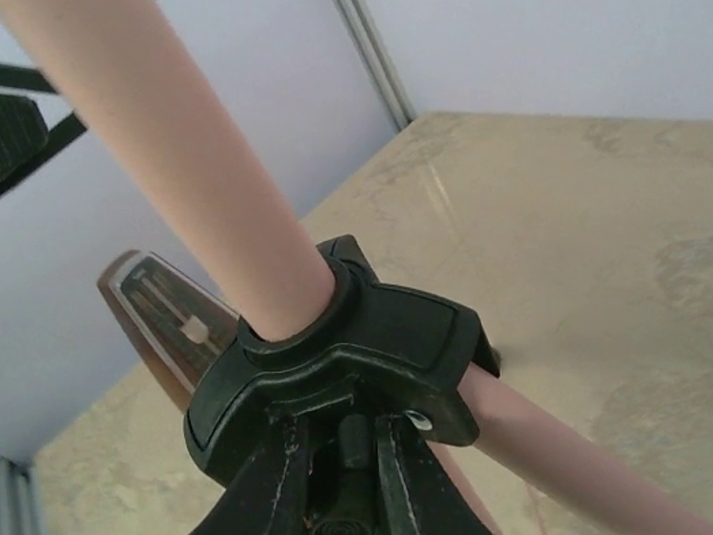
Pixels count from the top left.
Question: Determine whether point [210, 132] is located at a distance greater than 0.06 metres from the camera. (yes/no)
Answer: yes

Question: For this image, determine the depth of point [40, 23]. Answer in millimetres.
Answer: Close to 72 millimetres.

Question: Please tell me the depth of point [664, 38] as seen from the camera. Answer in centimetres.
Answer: Its depth is about 48.6 centimetres.

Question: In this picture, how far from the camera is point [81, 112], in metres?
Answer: 0.080 metres or so.

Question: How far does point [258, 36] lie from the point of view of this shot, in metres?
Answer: 0.691 metres or so.

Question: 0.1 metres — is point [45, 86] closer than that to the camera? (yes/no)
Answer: no

